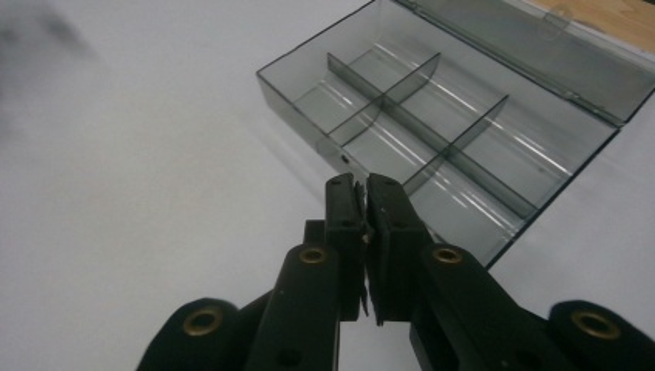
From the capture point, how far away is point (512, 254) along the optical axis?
200 mm

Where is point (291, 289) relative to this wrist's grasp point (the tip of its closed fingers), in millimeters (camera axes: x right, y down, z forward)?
(-15, 13, -51)

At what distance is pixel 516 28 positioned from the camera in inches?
11.45

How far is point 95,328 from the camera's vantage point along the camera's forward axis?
196 millimetres

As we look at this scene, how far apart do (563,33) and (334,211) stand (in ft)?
1.023

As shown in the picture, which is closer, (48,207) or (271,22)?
(48,207)

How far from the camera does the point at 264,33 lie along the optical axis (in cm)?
31.3

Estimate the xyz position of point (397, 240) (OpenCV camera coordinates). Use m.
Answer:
(0.016, 0.012, 0.074)

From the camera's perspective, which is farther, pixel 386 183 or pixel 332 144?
pixel 332 144

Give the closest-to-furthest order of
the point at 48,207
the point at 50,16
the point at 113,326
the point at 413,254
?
1. the point at 413,254
2. the point at 113,326
3. the point at 48,207
4. the point at 50,16

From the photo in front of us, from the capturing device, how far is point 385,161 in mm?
235

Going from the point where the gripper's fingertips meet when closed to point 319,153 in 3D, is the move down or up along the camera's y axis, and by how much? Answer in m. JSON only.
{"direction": "up", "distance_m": 0.029}

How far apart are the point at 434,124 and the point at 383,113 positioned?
38 millimetres

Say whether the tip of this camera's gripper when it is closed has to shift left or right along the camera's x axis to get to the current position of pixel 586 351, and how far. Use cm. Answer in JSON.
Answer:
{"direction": "right", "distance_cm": 3.0}

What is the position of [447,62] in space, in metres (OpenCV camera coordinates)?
(0.092, -0.094, 0.257)

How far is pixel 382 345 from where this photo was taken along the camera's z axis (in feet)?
0.592

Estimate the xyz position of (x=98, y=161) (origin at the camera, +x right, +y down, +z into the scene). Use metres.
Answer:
(-0.175, -0.018, 0.255)

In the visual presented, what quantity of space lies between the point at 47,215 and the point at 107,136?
0.071 meters

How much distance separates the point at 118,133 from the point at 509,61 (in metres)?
0.292

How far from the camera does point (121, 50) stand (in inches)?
12.45

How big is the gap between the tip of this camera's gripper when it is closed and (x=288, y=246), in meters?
0.109

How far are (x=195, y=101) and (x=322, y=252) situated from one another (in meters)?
0.246

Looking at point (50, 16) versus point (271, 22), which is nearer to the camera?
point (271, 22)

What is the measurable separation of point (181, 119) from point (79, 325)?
156 mm

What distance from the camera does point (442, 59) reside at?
0.259 m

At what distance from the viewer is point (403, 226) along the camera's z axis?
0.249 ft

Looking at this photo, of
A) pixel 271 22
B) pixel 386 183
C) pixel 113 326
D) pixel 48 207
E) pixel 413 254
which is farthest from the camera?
pixel 271 22
